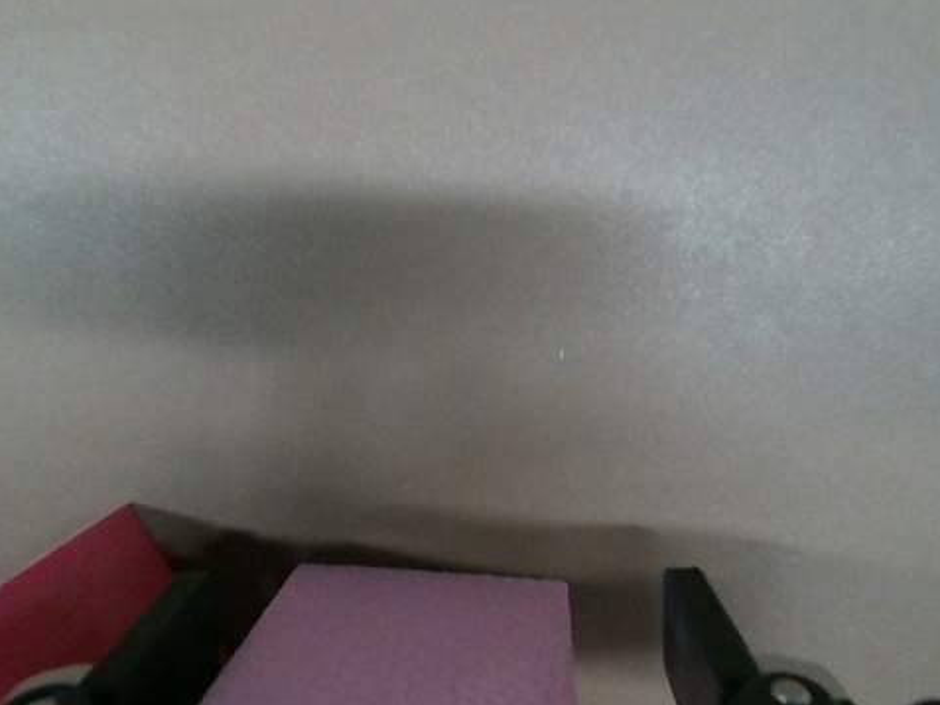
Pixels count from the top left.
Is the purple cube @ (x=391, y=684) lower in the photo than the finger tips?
Yes.
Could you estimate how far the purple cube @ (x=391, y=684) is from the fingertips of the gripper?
3.7 cm away.
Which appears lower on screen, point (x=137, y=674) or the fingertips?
In the image, point (x=137, y=674) appears lower than the fingertips.
